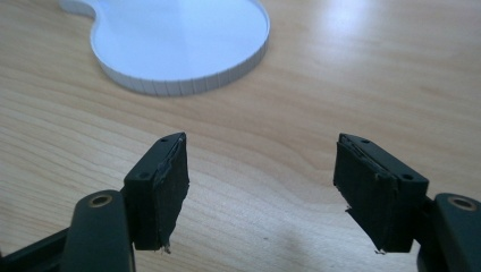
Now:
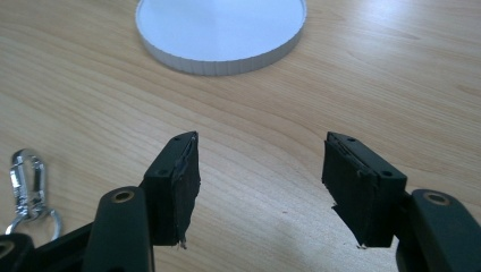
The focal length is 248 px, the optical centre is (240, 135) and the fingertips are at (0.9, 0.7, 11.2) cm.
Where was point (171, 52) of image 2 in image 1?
[131, 74]
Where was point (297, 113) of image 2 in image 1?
[270, 128]
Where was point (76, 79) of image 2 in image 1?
[24, 111]
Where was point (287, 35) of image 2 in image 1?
[253, 48]
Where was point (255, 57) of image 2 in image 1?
[222, 71]
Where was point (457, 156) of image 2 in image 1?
[432, 158]
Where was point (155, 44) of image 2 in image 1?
[113, 67]
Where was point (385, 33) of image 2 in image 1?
[348, 40]
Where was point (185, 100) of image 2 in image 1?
[149, 124]
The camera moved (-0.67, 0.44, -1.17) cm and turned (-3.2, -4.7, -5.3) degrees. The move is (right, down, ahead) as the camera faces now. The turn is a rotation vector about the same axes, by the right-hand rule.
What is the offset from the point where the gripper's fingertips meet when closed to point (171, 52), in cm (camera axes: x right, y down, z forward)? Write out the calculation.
In image 1: (131, 74)
Lens distortion: small
Without the rotation = (131, 74) rotated by (3.2, 4.7, 5.3) degrees = (159, 52)
Disparity in x = 159 - 171 = -12 px
Pixels from centre = 159 - 240 = -81 px
Depth = (focal length * move right - pixels from centre * move ahead) / disparity = (248 * (-0.67) - (-81) * (-1.17)) / (-12) = (-166.16 - 94.77) / (-12) = -260.93 / (-12) = 21.7 cm
Right of the camera = (x - centre x) * depth / focal length = (171 - 240) * 21.7 / 248 = -6.0 cm
Down from the camera = (y - centre y) * depth / focal length = (52 - 135) * 21.7 / 248 = -7.3 cm
From the fingertips = (right, down, depth) - fingertips = (-6.0, -7.3, 21.7) - (0.9, 0.7, 11.2) = (-6.9, -8.0, 10.5) cm
Between the fingers? no
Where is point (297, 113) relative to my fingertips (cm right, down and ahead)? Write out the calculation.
In image 1: (270, 128)
Lens distortion: small
Without the rotation = (270, 128) rotated by (3.2, 4.7, 5.3) degrees = (292, 118)
Disparity in x = 292 - 297 = -5 px, too small to triangulate
Estimated depth: about 19.1 cm
Right of the camera = (x - centre x) * depth / focal length = (297 - 240) * 19.1 / 248 = 4.4 cm
Down from the camera = (y - centre y) * depth / focal length = (113 - 135) * 19.1 / 248 = -1.7 cm
From the fingertips = (right, down, depth) - fingertips = (4.4, -1.7, 19.1) - (0.9, 0.7, 11.2) = (3.5, -2.4, 7.9) cm
Between the fingers? no
